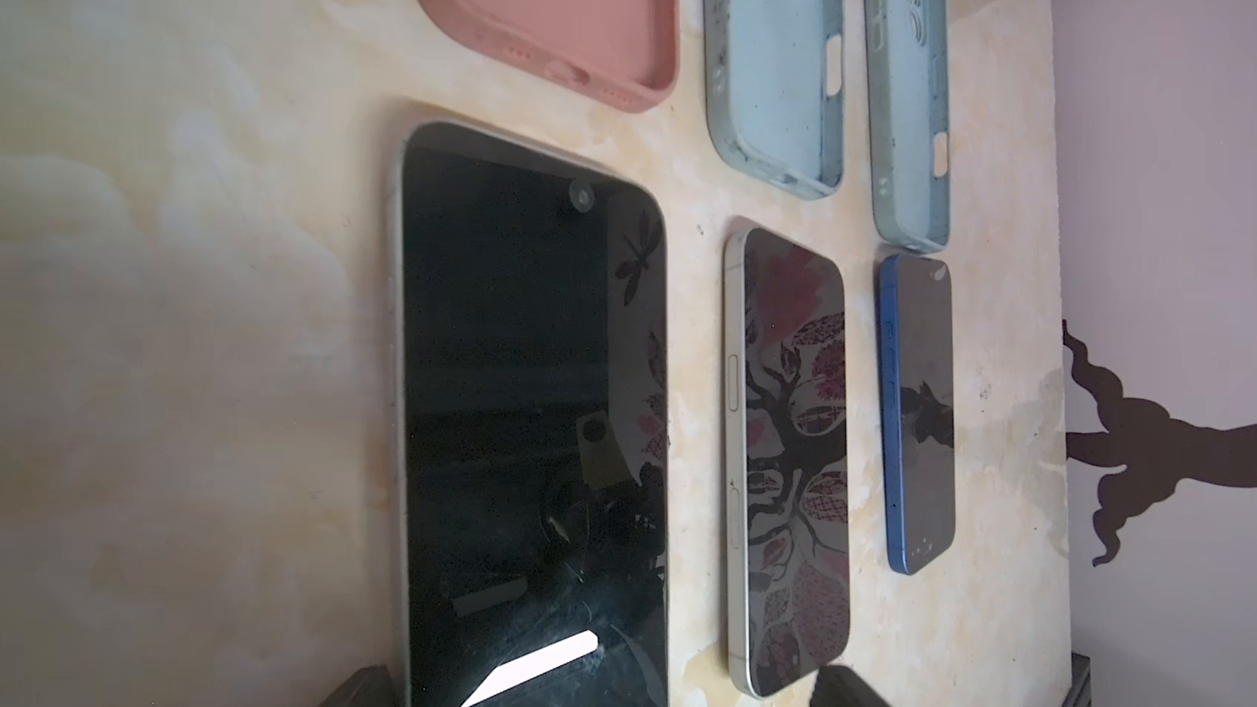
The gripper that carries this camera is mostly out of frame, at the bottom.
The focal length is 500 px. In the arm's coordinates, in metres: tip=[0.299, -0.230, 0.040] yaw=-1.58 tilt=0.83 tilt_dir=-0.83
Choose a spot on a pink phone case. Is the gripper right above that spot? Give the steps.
Pink phone case: pixel (599, 43)
Spot straight below the gripper: (534, 658)
Gap right in the image ≈ 0.020 m
Gap up in the image ≈ 0.145 m
Image right, in the arm's axes = (cos(yaw), sin(yaw)) = (cos(-1.58), sin(-1.58)) = (-0.009, -1.000)
Image up, in the arm's axes = (-sin(yaw), cos(yaw)) = (1.000, -0.009)
Move = gap right × image right + gap up × image up = 0.020 × (-0.009, -1.000) + 0.145 × (1.000, -0.009) = (0.145, -0.021) m
New position = tip + move = (0.299, -0.230) + (0.145, -0.021) = (0.444, -0.251) m
Distance to move = √(0.145² + (-0.021)²) = 0.147 m
Lined up (within 0.02 m)? 0.147 ≥ 0.02, so no
